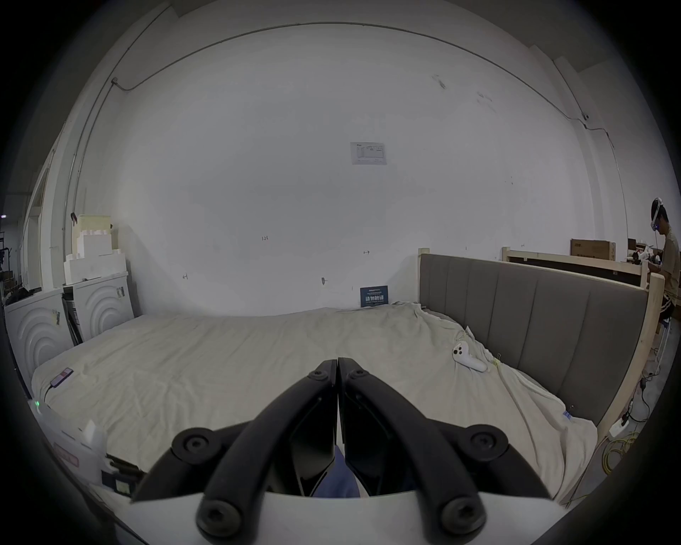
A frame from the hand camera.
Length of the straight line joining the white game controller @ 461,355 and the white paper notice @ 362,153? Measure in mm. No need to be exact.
1218 mm
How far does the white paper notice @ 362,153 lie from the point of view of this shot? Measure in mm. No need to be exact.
1140 mm
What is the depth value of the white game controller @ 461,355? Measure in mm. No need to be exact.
526 mm
